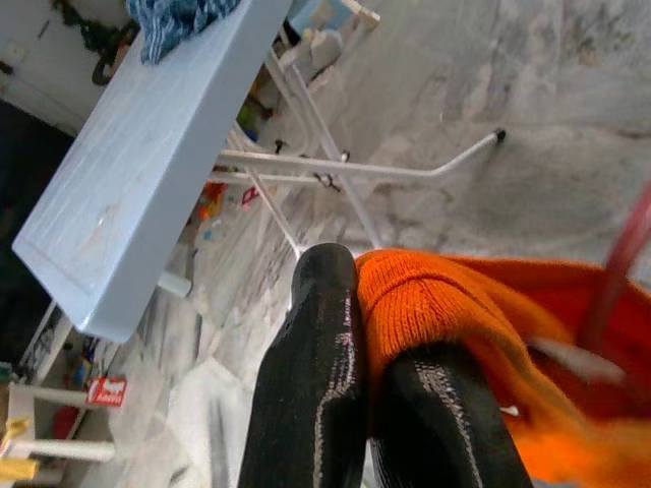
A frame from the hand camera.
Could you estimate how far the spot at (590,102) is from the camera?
90.0 cm
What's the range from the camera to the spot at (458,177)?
105.9 cm
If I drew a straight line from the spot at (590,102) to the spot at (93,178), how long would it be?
99.7 cm
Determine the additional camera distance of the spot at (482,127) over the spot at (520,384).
99.5 cm
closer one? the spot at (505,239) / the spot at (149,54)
The spot at (149,54)
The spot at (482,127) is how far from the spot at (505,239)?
33.7 cm
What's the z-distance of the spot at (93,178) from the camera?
64.3 cm
